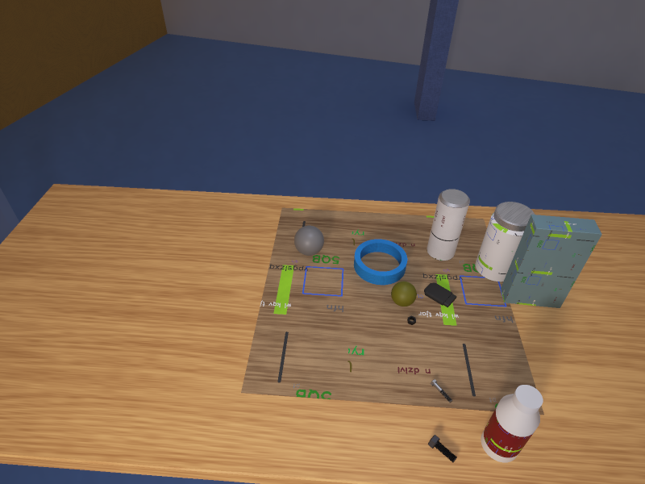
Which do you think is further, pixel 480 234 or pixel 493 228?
pixel 480 234

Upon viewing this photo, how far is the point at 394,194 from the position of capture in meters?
2.49

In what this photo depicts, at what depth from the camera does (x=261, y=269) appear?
32.94 inches

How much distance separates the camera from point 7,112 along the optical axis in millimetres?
2980

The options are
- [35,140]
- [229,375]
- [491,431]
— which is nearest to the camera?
[491,431]

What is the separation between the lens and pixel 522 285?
0.75 meters

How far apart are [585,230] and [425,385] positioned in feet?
1.08

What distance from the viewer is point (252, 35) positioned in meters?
4.17

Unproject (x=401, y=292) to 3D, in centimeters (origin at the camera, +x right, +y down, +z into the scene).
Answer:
(13.1, 8.3, 74.7)

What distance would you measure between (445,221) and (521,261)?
0.14 m

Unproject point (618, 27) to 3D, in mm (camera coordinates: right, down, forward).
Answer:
(2168, -1572, 3313)

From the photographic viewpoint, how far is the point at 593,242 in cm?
67.4

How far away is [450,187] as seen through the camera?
100.48 inches

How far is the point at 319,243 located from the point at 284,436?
348mm

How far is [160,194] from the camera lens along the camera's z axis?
1.00 metres

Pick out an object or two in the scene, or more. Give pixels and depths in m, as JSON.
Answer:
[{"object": "jar", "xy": [502, 239], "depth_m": 0.754}]

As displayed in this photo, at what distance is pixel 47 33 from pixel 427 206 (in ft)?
10.94

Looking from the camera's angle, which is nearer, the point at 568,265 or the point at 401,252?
the point at 568,265
